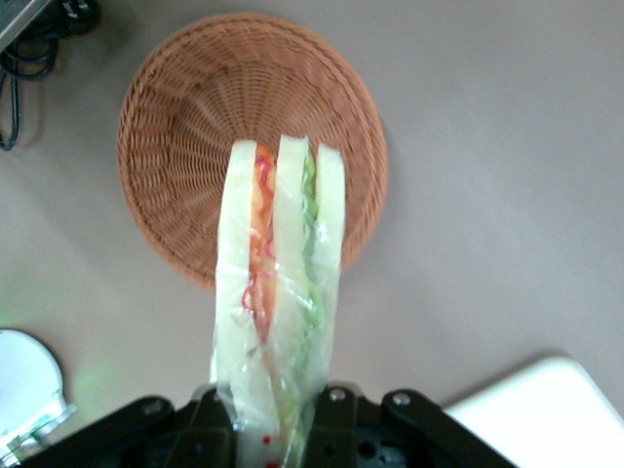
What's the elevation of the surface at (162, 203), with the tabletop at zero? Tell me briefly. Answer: Its height is 1 in.
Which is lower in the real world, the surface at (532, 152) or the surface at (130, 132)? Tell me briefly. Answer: The surface at (532, 152) is lower.
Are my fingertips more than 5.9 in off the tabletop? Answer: Yes.
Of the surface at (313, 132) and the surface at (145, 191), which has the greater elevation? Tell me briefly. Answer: The surface at (145, 191) is higher.
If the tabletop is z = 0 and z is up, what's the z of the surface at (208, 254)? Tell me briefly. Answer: Its height is 1 in.
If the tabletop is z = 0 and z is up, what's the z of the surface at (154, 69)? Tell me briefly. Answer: It's 2 in up.
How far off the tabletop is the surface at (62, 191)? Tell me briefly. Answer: Its height is 0 in.
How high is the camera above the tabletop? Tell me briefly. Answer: It's 17 in up.
